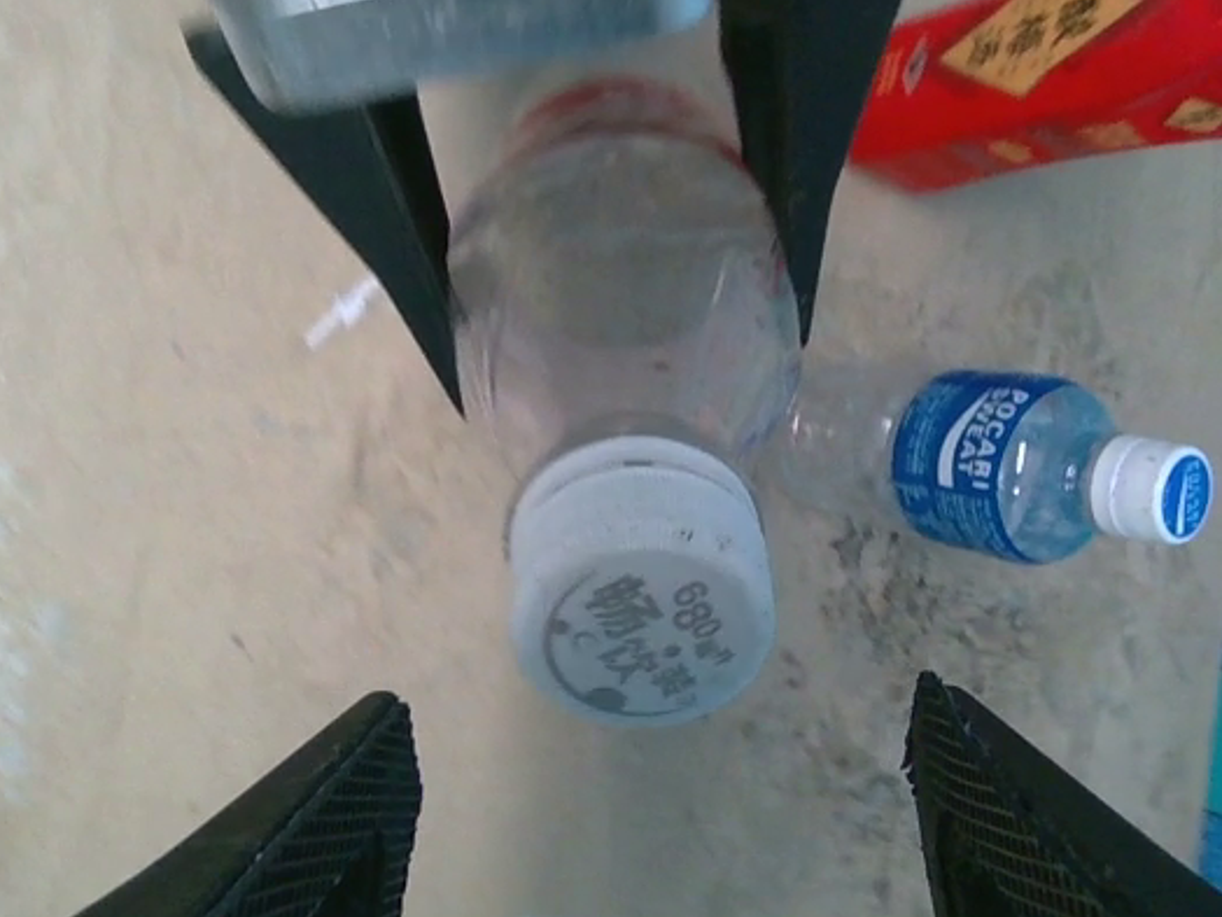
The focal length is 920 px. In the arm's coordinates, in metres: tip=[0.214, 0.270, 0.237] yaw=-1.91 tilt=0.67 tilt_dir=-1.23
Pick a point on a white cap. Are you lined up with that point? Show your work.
White cap: at (642, 582)
Spot straight below the gripper: (625, 710)
Error right in the picture ≈ 0.000 m
Error up in the picture ≈ 0.016 m
Picture right, in the arm's axes = (cos(yaw), sin(yaw)) = (cos(-1.91), sin(-1.91)) = (-0.333, -0.943)
Picture up, in the arm's axes = (-sin(yaw), cos(yaw)) = (0.943, -0.333)
Move = error right × picture right + error up × picture up = 0.000 × (-0.333, -0.943) + 0.016 × (0.943, -0.333) = (0.015, -0.005) m
Target = tip + move = (0.214, 0.270) + (0.015, -0.005) = (0.229, 0.265) m
Distance to move = √(0.015² + (-0.005)²) = 0.016 m
Lined up (within 0.02 m)? 0.016 < 0.02, so yes
